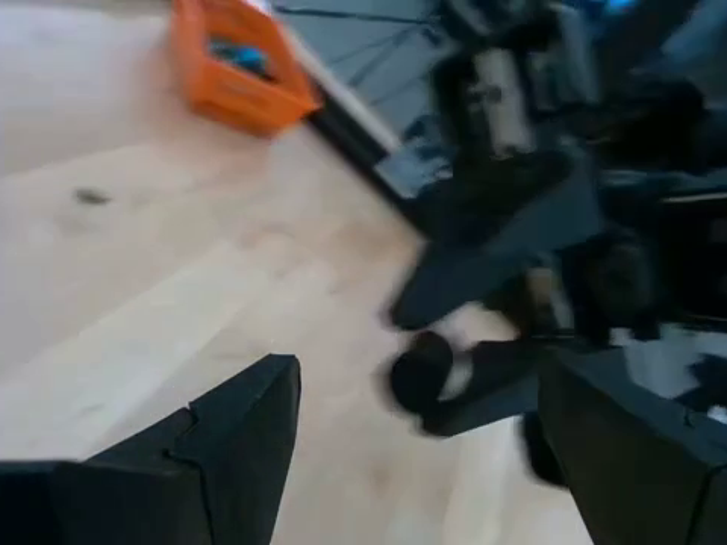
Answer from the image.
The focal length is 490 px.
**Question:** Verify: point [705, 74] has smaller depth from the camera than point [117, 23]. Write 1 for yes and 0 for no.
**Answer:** 1

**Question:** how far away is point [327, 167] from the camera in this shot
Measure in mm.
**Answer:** 512 mm

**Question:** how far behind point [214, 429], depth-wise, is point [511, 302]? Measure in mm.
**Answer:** 131 mm

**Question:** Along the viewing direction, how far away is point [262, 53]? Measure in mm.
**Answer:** 479 mm

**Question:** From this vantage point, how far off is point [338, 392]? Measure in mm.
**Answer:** 326 mm

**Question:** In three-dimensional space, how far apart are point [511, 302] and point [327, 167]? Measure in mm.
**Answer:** 350 mm

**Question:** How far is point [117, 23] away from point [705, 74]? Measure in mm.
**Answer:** 446 mm

